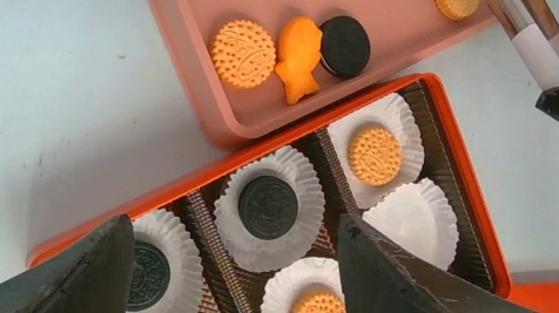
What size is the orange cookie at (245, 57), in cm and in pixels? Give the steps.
Real span ≈ 4.8 cm
Edge pixels: (228, 22), (259, 84)
Span in the image = √((259 - 228)² + (84 - 22)²) = 69 px
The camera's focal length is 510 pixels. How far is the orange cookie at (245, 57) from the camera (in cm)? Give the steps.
Depth = focal length × real span / span in the image = 510 × 4.8 / 69 = 35.5 cm
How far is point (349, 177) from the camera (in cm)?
41.0
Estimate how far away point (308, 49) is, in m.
0.364
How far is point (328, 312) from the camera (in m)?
0.388
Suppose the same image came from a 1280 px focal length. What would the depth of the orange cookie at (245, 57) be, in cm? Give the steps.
Depth = focal length × real span / span in the image = 1280 × 4.8 / 69 = 89.0 cm
